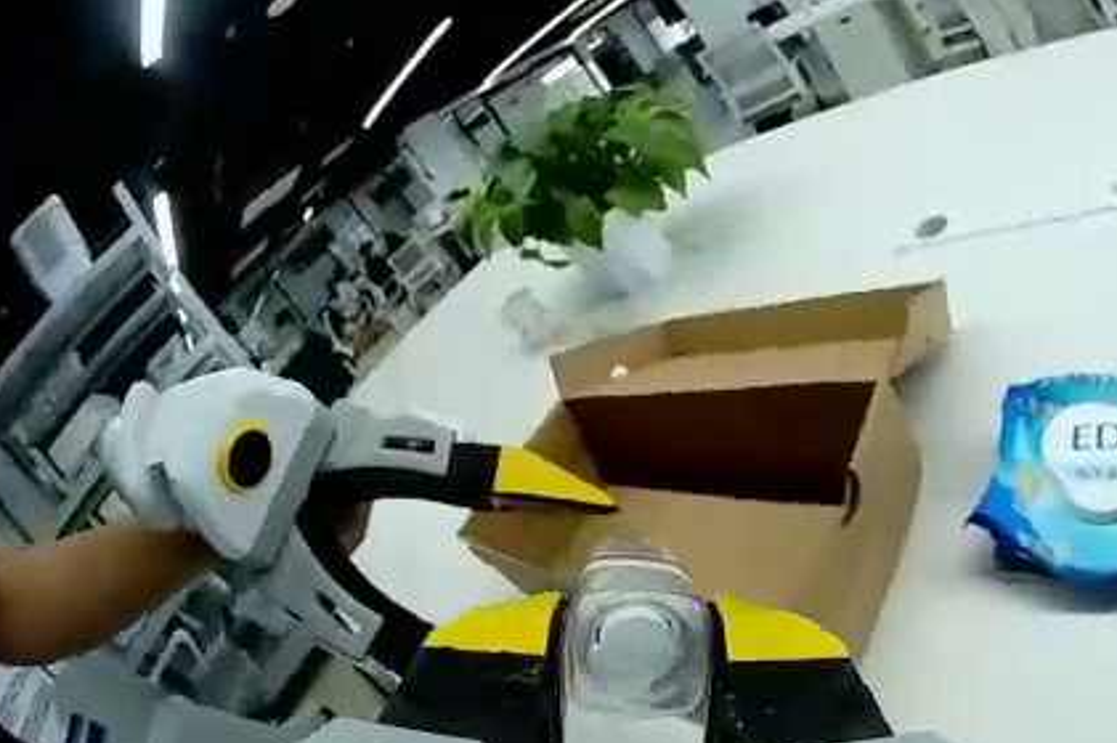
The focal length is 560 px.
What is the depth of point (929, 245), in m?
0.497
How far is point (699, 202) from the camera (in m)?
1.034
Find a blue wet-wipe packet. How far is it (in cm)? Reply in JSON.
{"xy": [1089, 516], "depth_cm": 19.2}
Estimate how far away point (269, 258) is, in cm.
543.9
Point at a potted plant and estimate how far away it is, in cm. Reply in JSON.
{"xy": [574, 187], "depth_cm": 72.7}
